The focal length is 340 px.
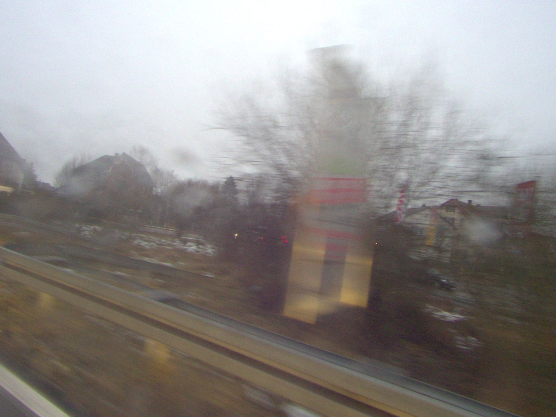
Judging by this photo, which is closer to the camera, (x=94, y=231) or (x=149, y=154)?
(x=94, y=231)

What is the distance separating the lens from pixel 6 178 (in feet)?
85.3

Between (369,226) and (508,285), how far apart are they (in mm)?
1276

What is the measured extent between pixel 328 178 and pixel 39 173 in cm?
3128

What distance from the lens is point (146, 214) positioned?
25.4 m

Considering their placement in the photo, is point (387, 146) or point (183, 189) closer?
point (387, 146)

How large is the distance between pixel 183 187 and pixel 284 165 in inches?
1883

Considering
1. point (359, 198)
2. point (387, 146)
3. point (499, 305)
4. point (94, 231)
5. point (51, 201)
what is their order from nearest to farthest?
1. point (499, 305)
2. point (359, 198)
3. point (387, 146)
4. point (51, 201)
5. point (94, 231)

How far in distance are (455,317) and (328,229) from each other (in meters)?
15.5

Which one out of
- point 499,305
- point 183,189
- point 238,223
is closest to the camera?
point 499,305

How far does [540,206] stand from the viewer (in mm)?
3102

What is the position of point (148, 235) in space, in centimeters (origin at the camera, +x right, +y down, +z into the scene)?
(-815, 163, 2131)

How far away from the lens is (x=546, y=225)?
3131 millimetres

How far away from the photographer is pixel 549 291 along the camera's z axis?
3.13 metres

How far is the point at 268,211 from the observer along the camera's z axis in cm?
691

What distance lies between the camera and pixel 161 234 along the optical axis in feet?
86.7

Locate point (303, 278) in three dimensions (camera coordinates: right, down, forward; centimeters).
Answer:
(55, 147, 748)

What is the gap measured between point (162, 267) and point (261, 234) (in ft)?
17.1

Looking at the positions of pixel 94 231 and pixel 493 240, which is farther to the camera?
pixel 94 231

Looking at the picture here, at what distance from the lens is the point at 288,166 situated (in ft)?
23.8

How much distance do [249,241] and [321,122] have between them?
14.2 ft

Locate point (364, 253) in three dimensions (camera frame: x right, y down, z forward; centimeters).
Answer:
(91, 46, 362)

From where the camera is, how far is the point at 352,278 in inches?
143
